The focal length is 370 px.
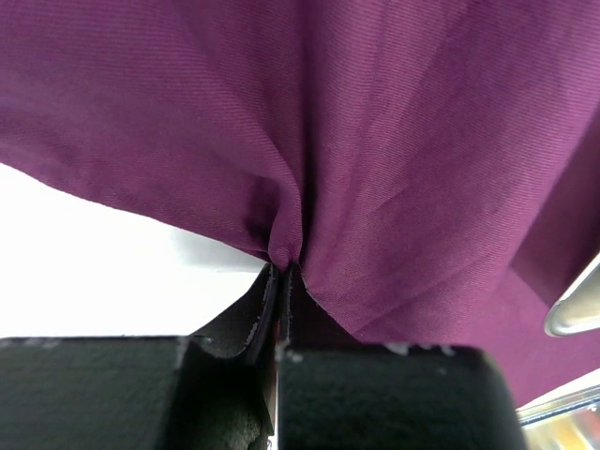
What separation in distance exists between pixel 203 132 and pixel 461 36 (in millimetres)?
85

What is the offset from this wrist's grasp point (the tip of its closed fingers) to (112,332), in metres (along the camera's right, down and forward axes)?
(-0.076, 0.028, 0.010)

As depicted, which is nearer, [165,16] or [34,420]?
[34,420]

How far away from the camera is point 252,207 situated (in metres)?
0.136

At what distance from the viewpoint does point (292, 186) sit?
0.129 metres

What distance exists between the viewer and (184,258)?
14.5 centimetres

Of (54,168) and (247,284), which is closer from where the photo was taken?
(54,168)

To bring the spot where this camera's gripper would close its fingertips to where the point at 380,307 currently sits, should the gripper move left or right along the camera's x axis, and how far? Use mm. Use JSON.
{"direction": "right", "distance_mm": 45}

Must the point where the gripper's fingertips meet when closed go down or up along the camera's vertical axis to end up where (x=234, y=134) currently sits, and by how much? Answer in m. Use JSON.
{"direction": "up", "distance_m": 0.046}

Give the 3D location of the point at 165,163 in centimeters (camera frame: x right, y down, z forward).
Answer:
(-4.4, -2.2, 12.1)

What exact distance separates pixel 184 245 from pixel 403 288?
0.328 ft

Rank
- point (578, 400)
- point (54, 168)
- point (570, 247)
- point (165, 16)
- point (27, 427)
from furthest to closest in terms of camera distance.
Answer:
point (578, 400), point (570, 247), point (54, 168), point (165, 16), point (27, 427)

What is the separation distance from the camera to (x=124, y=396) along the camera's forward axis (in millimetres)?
30

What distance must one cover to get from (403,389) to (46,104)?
11.6cm

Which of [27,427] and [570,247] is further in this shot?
[570,247]

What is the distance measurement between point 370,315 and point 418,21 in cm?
12.9

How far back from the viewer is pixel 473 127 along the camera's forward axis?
0.418ft

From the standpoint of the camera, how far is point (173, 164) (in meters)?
0.121

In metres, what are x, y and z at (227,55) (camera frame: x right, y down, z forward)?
(-0.020, -0.049, 0.103)

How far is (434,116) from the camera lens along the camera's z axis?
129 millimetres

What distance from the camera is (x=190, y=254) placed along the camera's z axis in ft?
0.474

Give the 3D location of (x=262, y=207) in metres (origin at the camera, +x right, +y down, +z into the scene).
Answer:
(-0.013, -0.008, 0.137)

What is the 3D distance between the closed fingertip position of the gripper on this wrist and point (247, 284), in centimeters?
2.2

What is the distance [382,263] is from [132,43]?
125mm

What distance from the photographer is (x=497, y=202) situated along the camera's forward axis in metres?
0.138

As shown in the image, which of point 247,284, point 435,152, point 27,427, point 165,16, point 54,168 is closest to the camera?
point 27,427

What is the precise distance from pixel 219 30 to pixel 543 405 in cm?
53.1
